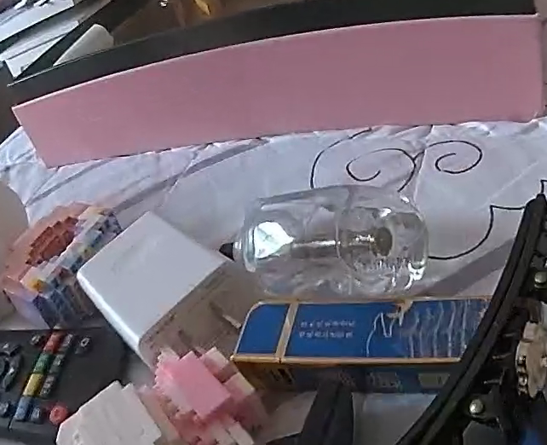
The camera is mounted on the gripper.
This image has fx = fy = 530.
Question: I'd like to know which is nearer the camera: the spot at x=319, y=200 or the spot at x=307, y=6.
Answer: the spot at x=319, y=200

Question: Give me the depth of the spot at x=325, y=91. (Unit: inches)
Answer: 8.2 inches

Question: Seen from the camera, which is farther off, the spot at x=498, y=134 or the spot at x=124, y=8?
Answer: the spot at x=124, y=8

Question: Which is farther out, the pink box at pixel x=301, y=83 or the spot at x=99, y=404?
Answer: the pink box at pixel x=301, y=83

